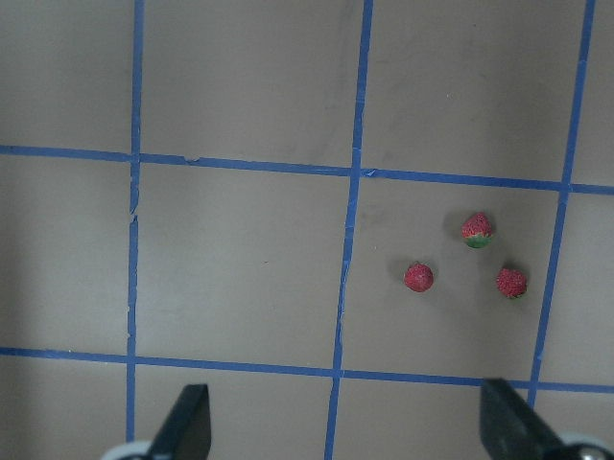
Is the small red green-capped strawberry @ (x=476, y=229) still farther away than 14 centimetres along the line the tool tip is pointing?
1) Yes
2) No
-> 1
